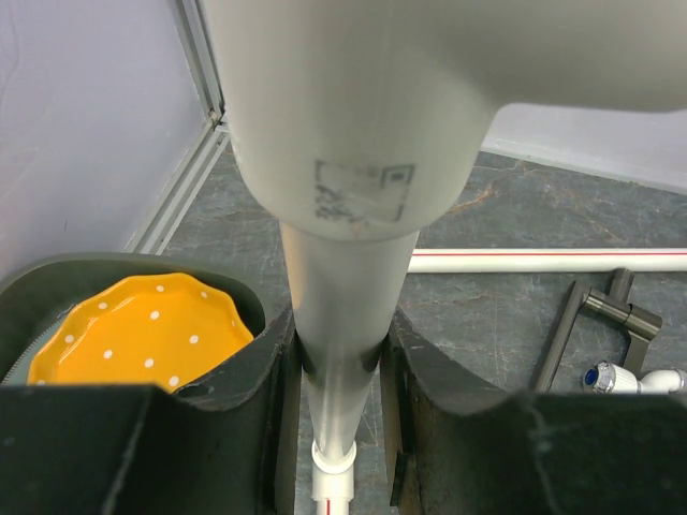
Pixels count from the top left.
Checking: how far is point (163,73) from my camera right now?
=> 50.8cm
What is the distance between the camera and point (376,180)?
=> 5.8cm
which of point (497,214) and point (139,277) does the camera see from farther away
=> point (497,214)
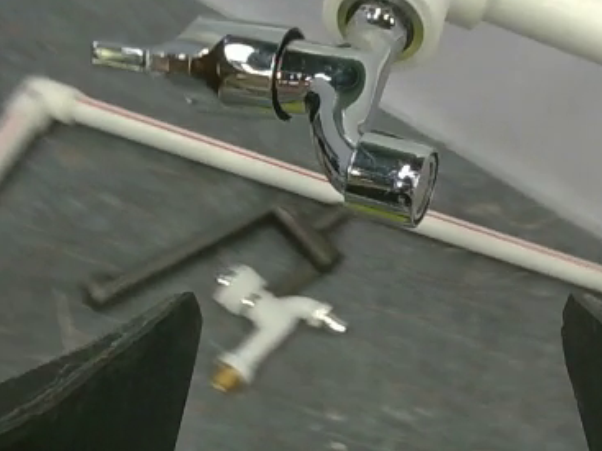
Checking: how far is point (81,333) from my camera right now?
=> 52.2cm
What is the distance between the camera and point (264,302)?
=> 53.1cm
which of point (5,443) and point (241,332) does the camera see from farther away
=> point (241,332)
